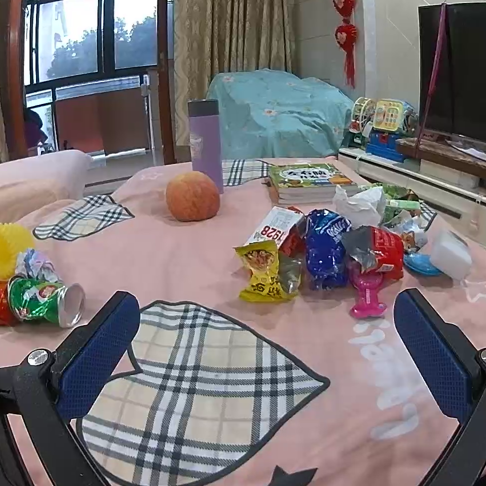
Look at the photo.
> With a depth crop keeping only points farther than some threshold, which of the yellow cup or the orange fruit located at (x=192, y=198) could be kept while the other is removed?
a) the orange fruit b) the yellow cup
a
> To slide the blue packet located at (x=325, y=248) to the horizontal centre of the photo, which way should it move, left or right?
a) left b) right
a
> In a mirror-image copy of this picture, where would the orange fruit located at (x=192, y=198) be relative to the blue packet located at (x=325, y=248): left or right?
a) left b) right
b
